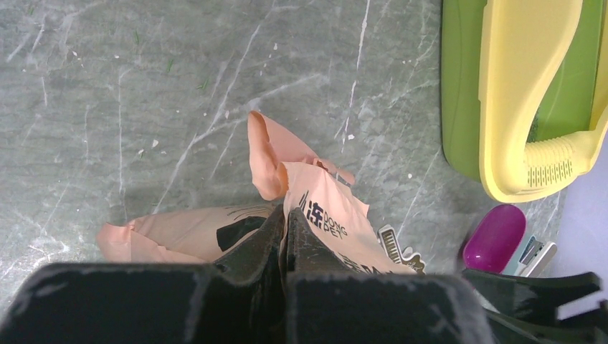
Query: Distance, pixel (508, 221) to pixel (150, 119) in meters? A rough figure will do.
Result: approx. 0.50m
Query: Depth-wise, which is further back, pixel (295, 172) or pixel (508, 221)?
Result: pixel (508, 221)
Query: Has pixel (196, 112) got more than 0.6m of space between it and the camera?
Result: no
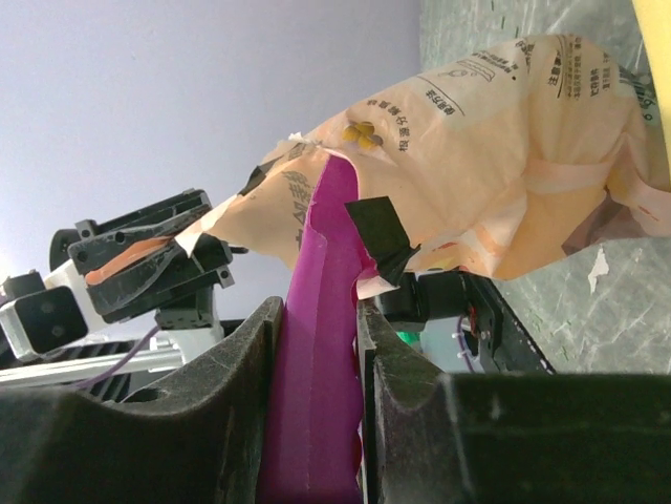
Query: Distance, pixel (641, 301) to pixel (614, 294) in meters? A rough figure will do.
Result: approx. 0.03m
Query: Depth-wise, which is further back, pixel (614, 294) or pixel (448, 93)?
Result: pixel (614, 294)
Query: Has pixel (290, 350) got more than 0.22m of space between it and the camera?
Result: no
